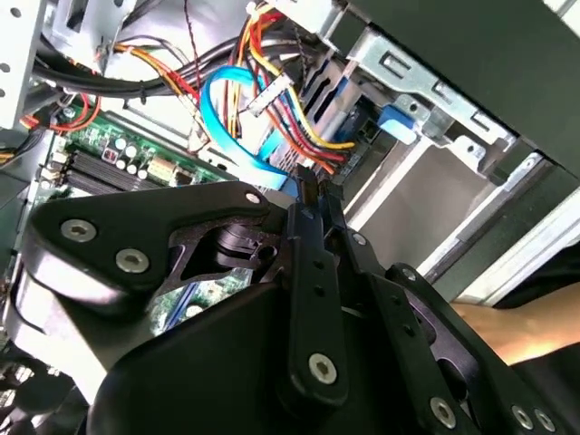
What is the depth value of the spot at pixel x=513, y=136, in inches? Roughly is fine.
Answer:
6 inches
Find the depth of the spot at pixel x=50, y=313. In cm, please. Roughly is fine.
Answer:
7 centimetres
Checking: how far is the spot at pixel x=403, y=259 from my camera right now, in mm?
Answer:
235 millimetres
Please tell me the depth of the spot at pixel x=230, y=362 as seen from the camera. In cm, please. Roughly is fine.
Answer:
7 centimetres
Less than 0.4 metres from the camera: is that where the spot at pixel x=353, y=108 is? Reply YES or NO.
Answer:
YES
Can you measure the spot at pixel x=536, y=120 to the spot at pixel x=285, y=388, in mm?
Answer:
148 millimetres
